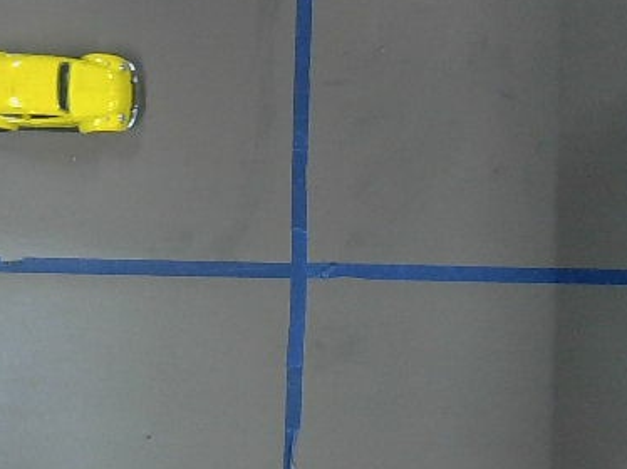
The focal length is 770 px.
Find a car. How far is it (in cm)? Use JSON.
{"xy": [5, 89], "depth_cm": 46.6}
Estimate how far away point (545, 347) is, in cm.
49.7
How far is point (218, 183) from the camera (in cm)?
49.4
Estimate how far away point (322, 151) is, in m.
0.49
